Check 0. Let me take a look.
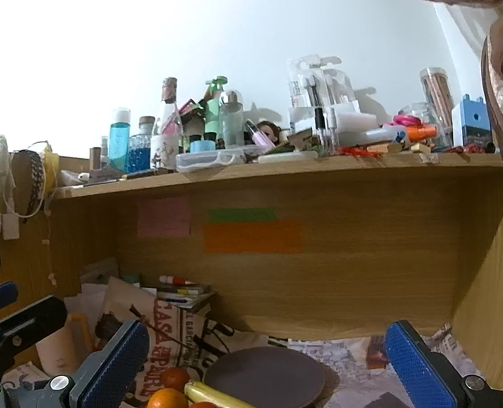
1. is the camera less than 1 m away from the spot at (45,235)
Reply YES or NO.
YES
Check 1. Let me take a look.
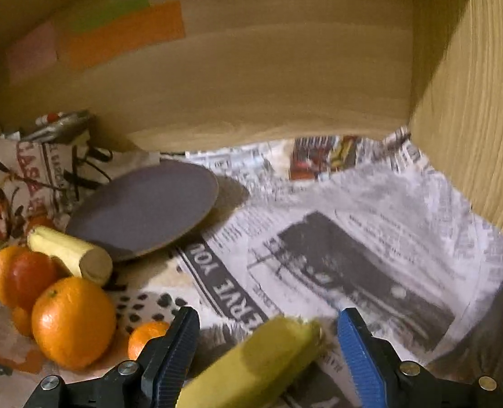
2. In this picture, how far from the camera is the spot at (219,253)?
0.245 m
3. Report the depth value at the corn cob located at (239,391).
0.106 m
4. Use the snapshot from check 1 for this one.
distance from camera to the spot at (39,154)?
0.316 m
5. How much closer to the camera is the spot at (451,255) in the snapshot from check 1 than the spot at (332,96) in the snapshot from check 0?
0.245 m
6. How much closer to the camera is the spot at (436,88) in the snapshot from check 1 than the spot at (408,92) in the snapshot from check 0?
0.211 m
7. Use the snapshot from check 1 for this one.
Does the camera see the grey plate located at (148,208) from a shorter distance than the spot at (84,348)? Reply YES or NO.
NO
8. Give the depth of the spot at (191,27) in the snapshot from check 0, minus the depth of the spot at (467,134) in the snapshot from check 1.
0.399 m
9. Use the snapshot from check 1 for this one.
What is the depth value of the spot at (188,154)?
0.428 m
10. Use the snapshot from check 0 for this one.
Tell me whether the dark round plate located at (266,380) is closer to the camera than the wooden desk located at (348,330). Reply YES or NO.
YES
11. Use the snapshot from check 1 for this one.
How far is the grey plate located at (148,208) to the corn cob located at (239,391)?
0.256 m
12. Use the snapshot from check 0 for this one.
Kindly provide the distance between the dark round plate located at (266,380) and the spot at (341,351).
0.175 m
